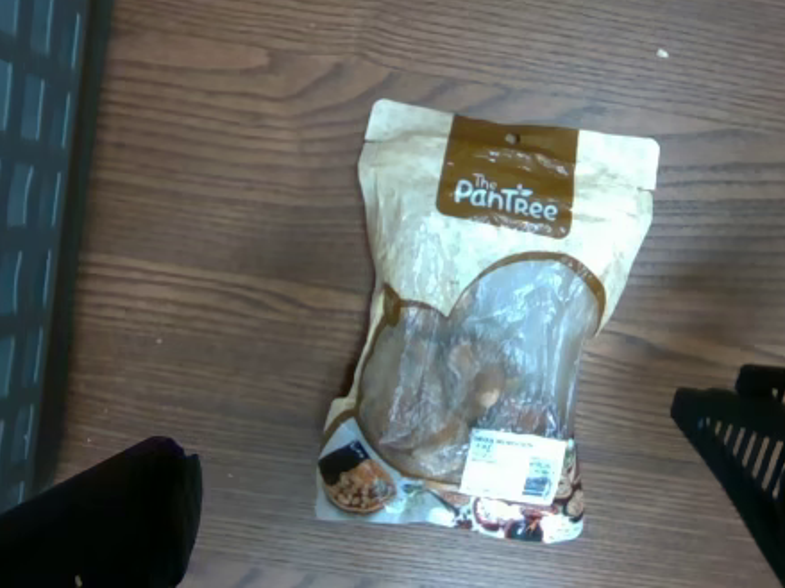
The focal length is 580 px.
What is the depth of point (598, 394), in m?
0.334
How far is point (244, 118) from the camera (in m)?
0.318
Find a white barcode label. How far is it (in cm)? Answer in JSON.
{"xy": [514, 463], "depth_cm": 29.5}
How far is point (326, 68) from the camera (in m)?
0.320
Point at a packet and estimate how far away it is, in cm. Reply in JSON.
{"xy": [510, 204], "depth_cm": 29.7}
